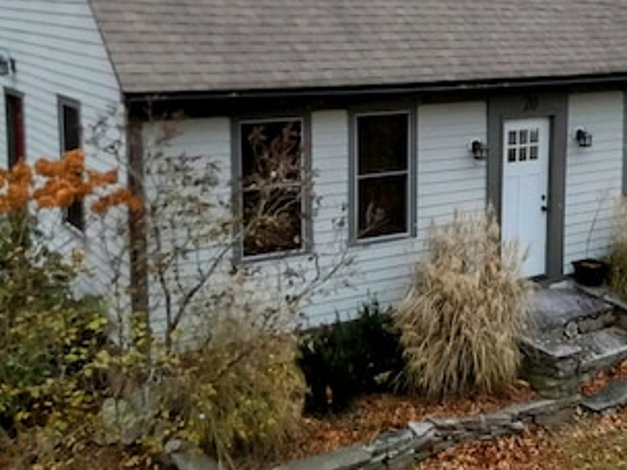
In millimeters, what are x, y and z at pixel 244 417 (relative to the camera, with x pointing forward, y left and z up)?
(6779, 494, -1339)

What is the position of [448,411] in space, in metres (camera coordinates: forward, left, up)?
(7.69, -1.18, -1.52)

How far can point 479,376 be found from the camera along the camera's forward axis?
7787 millimetres

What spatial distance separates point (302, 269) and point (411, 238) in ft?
4.05

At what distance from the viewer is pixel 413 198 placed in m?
8.79

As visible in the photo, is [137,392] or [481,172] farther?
[481,172]

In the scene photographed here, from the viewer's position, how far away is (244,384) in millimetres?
6895

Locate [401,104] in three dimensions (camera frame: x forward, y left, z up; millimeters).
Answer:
(8586, -865, 1293)

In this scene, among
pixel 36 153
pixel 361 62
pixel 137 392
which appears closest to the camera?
pixel 137 392

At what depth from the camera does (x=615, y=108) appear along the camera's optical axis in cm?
986

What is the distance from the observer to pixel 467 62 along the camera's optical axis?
882 centimetres

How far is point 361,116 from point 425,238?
4.65 ft

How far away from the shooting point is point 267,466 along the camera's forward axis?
679 cm

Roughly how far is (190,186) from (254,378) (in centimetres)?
173

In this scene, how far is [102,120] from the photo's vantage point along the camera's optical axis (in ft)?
24.4

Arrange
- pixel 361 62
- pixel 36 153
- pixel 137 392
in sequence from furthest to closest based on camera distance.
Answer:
pixel 36 153 → pixel 361 62 → pixel 137 392

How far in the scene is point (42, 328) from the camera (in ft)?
23.0

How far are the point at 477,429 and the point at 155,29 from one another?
4.40m

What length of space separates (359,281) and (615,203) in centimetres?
346

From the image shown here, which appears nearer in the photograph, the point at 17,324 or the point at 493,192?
the point at 17,324

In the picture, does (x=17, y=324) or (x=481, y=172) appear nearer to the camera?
(x=17, y=324)

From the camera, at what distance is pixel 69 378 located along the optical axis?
732 cm

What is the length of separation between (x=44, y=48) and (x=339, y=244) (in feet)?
12.8
